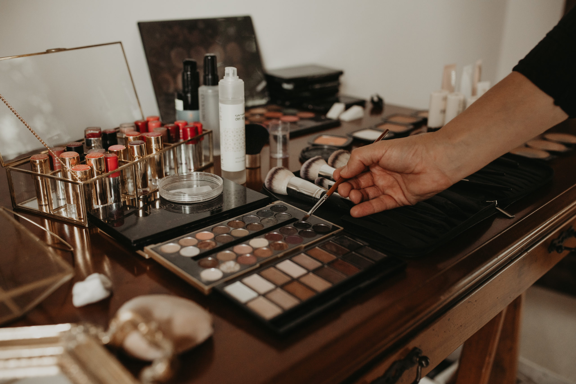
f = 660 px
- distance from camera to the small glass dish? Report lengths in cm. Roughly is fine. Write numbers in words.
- Seventy-three centimetres
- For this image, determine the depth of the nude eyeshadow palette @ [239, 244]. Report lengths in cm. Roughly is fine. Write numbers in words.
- Sixty-three centimetres
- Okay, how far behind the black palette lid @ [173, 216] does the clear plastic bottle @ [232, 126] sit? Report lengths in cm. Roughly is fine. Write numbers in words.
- Eleven centimetres
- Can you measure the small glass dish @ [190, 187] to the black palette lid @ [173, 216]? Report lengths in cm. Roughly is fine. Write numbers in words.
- Seven centimetres
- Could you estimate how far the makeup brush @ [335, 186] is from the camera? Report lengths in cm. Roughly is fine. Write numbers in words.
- Seventy-one centimetres
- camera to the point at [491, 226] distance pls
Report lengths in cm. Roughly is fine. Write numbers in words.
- Sixty-nine centimetres
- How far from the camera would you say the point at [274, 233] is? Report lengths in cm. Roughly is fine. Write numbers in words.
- Sixty-five centimetres
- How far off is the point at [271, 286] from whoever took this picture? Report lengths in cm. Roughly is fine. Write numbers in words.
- Fifty-seven centimetres
